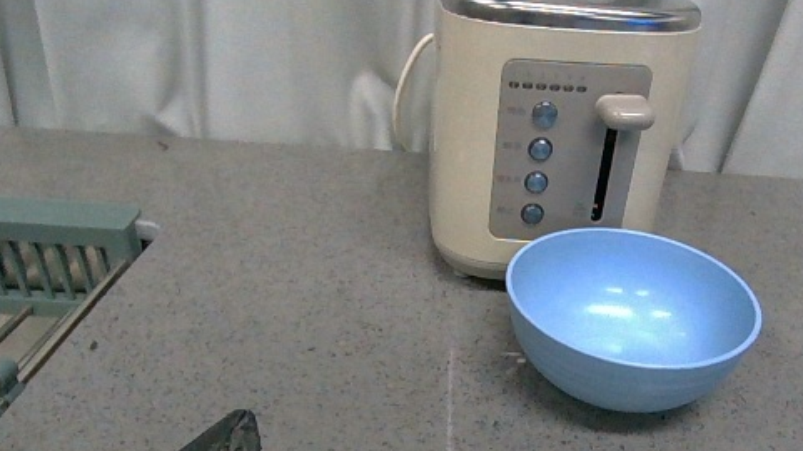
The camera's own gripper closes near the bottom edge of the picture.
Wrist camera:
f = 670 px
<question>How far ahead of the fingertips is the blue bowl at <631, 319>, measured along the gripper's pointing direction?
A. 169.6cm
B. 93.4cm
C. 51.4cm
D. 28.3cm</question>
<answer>D</answer>
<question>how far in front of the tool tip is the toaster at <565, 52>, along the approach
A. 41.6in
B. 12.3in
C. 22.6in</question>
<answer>B</answer>
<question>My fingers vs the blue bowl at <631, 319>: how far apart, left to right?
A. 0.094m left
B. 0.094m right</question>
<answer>B</answer>
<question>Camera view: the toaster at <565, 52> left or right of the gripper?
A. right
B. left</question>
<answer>A</answer>
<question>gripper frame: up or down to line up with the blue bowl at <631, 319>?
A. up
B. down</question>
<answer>B</answer>
